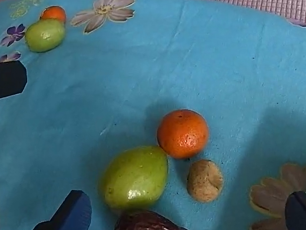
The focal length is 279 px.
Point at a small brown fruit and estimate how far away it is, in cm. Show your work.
Location: (204, 180)
Endpoints: (205, 159), (205, 203)
Size in the image = 203 - 159 = 44 px
True size ~ 2.7 cm
Distance = focal length * true size / size in the image = 279 * 2.7 / 44 = 17.1 cm
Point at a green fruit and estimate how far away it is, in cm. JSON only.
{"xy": [135, 178], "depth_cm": 15.9}
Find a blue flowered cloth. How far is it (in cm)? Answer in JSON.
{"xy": [232, 61], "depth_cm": 24.8}
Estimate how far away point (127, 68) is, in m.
0.26
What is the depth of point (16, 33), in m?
0.32
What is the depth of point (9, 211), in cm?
17.4
